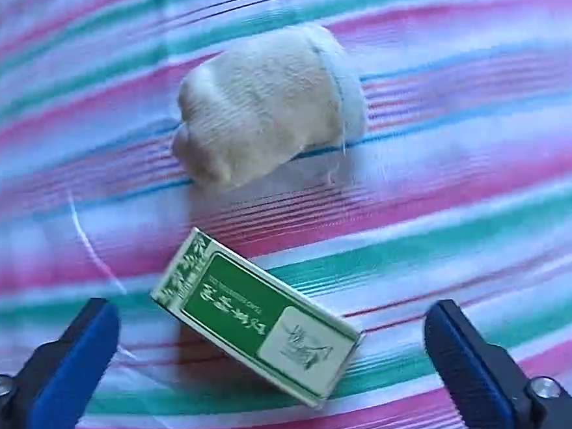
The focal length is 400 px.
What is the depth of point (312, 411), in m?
0.141
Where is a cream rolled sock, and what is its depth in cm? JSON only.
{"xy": [267, 104], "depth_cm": 14.6}
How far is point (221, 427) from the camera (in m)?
0.144
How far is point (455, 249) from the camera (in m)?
0.152
